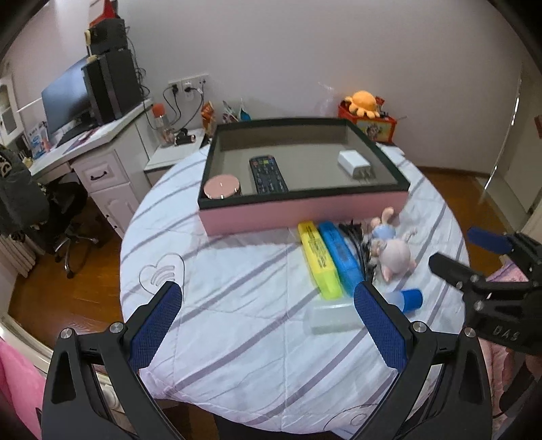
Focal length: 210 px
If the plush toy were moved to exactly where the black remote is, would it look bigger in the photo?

no

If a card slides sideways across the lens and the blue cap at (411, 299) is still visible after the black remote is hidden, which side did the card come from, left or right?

left

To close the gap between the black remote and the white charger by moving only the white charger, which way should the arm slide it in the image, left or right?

left

